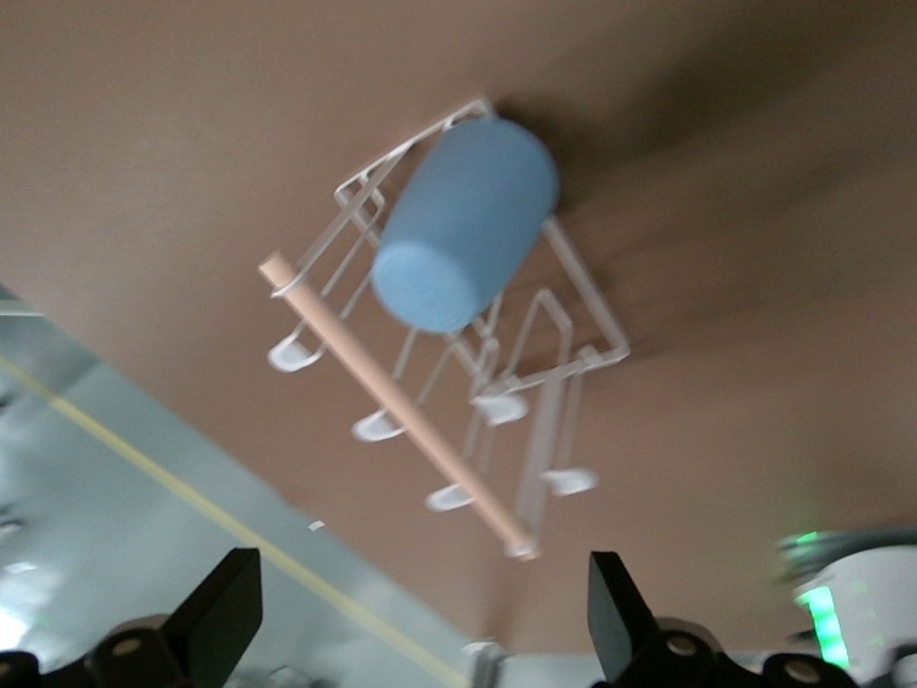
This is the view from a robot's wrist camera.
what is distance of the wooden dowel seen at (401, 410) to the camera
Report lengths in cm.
Estimated at 29.5 cm.
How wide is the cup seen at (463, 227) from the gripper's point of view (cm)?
The cup seen at (463, 227): about 7.2 cm.
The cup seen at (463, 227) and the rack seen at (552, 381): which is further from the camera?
Looks like the rack.
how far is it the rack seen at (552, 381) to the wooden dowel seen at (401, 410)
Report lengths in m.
~0.207 m
